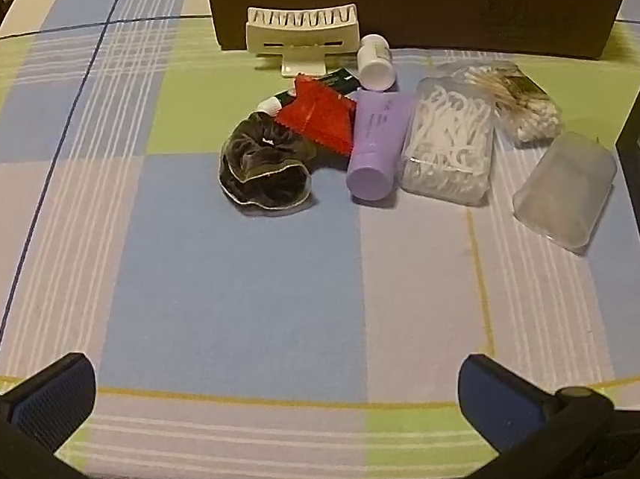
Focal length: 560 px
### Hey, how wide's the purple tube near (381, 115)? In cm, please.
It's about 3.1 cm across.

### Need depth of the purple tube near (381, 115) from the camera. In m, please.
Somewhere near 0.365 m.

